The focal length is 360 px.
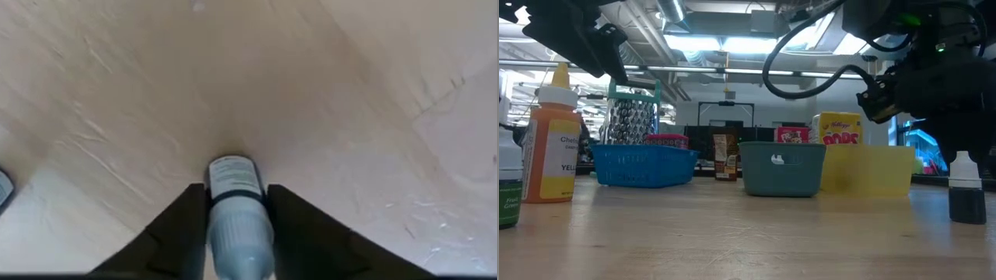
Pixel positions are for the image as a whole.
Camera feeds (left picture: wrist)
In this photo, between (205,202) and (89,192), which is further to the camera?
(89,192)

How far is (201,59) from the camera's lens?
4.07 inches

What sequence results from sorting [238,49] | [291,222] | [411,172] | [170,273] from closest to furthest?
1. [170,273]
2. [291,222]
3. [238,49]
4. [411,172]

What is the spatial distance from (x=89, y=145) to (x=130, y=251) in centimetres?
5.8

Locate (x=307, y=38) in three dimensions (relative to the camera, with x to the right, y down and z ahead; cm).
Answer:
(1.6, -2.8, 10.4)

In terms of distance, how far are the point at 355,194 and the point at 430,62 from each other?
0.047 metres

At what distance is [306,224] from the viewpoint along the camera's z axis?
0.080 m

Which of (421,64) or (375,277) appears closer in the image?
(375,277)

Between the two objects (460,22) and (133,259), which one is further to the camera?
(460,22)

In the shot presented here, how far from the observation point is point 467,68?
0.114m

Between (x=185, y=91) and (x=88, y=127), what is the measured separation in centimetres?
3.2

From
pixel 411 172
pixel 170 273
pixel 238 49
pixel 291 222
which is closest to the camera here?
pixel 170 273

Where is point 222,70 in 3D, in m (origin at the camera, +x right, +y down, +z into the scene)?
(-0.008, -0.020, 0.105)

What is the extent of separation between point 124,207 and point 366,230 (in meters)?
0.086

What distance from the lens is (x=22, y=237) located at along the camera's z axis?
0.122 metres

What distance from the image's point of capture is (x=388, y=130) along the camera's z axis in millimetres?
120

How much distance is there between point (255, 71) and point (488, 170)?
8.6cm

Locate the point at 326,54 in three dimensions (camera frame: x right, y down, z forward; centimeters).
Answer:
(2.2, -2.4, 10.7)

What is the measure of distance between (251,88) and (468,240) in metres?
0.101

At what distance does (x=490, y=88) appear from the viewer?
4.63 inches

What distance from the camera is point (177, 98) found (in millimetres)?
107

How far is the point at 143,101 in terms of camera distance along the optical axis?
106 mm

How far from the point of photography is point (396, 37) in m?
0.107
